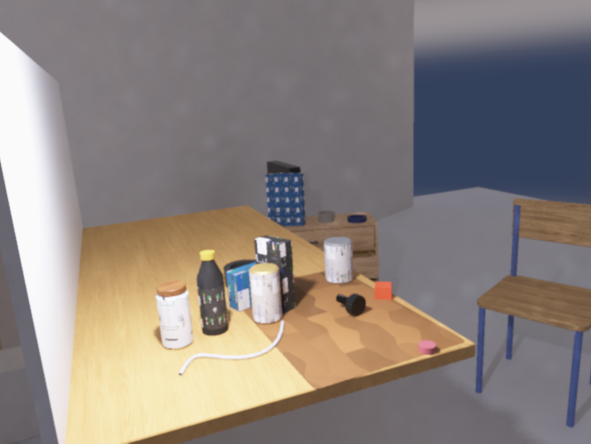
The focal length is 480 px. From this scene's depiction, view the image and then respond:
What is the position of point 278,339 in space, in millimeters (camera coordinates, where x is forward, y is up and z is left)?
(986, -240, 35)

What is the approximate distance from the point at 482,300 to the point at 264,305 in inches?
57.37

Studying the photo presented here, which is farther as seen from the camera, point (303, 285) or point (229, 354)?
point (303, 285)

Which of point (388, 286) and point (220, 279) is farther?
point (388, 286)

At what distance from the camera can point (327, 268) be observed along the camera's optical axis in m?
1.28

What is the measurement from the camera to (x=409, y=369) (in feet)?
2.94

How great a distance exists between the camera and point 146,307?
3.920 ft

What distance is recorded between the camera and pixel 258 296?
105.2 centimetres

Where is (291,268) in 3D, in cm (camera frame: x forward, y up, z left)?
(111.6, -10.7, 0.9)

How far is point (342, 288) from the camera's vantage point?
4.085ft

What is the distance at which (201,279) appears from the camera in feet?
3.28

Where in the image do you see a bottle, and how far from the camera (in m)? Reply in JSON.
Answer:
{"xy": [211, 296], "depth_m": 1.005}

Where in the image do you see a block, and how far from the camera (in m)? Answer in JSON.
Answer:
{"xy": [383, 291], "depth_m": 1.161}

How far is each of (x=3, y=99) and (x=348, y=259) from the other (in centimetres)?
85.8

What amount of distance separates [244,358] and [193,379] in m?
0.11

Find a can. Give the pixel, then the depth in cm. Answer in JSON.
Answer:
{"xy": [266, 293], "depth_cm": 104.7}

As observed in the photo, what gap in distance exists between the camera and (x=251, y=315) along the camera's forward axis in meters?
1.11

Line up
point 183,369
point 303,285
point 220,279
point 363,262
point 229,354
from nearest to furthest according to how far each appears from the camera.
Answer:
point 183,369 < point 229,354 < point 220,279 < point 303,285 < point 363,262

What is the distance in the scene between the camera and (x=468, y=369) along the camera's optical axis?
8.161 ft

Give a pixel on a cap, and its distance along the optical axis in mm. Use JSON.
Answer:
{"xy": [426, 347], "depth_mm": 913}

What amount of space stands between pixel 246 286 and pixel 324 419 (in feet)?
4.16
